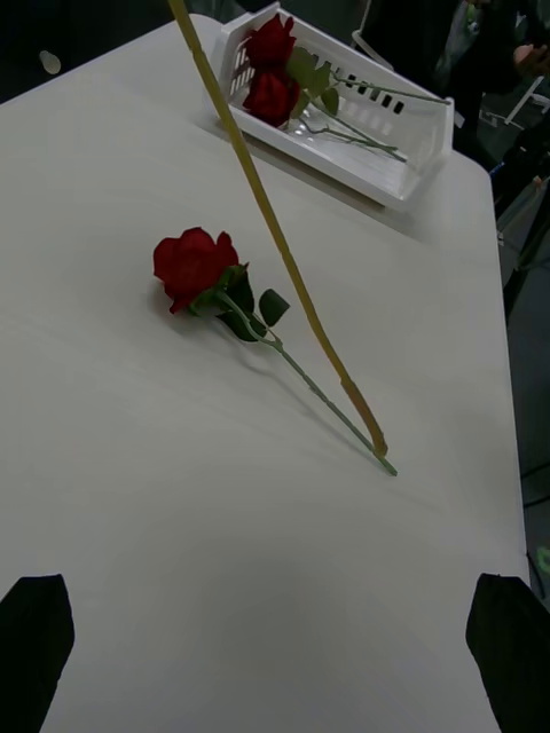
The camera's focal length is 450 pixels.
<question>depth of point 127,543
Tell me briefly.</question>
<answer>Around 31.5 cm.</answer>
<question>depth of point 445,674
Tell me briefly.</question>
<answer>Around 33.9 cm.</answer>
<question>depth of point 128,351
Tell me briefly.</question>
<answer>Around 40.5 cm.</answer>
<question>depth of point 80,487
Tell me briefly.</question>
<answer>Around 32.5 cm.</answer>
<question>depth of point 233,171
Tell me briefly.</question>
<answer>Around 63.1 cm.</answer>
